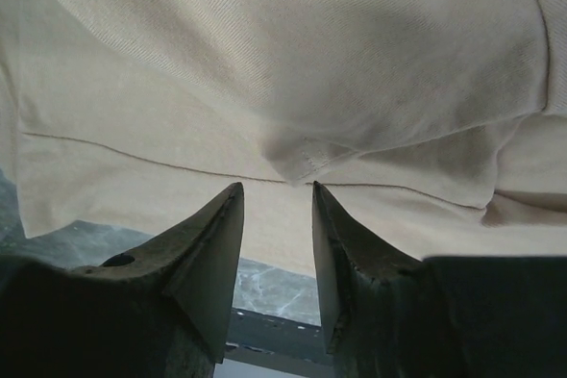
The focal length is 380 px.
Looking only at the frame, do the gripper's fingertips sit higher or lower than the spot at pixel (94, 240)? higher
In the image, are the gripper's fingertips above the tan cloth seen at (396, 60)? no
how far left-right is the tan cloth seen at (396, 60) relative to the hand right by 38 millimeters
